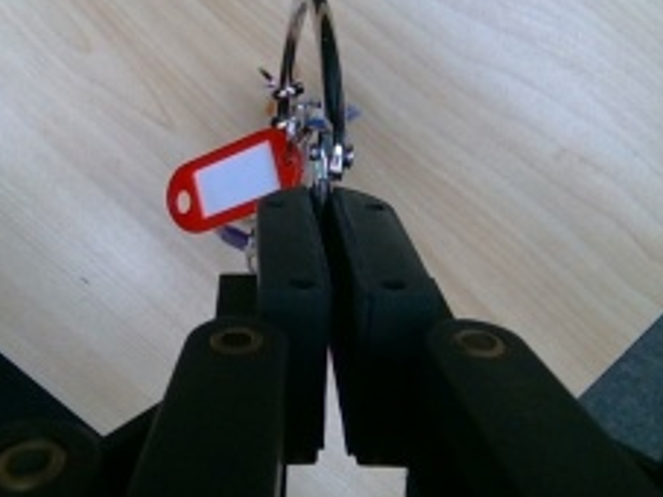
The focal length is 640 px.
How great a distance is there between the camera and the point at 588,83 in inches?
11.44

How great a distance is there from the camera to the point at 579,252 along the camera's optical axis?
306mm

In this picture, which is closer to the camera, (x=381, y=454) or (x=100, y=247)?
(x=381, y=454)

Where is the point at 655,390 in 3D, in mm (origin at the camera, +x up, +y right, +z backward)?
(-230, 524, -1101)

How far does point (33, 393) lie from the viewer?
0.304m

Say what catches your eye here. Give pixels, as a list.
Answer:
- metal key ring (313, 30)
- white label (235, 182)

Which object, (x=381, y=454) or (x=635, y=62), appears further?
(x=635, y=62)

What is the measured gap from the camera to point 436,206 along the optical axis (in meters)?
0.295

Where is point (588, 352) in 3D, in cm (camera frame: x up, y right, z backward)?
(-4.9, 12.0, -31.6)

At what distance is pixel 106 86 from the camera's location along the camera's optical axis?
269mm

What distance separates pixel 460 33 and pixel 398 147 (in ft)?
0.183

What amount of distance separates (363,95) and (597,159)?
0.110 m

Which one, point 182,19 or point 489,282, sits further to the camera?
point 489,282

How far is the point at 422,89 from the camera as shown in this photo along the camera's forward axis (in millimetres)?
283

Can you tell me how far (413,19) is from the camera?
277 mm

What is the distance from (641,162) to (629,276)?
5.3 centimetres

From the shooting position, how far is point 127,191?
279 mm

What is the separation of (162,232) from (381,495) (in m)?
0.166
